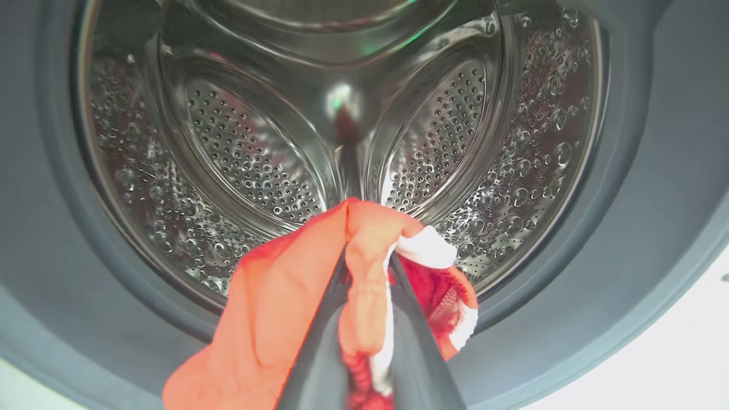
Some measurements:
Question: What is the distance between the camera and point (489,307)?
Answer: 19.5 cm

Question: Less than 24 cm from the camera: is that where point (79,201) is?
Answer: yes

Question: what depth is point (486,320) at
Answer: 19.2 cm

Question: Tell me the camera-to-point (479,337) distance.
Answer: 18.7 cm

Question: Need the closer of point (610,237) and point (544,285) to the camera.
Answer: point (610,237)

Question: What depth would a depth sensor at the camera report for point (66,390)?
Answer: 10.2 cm

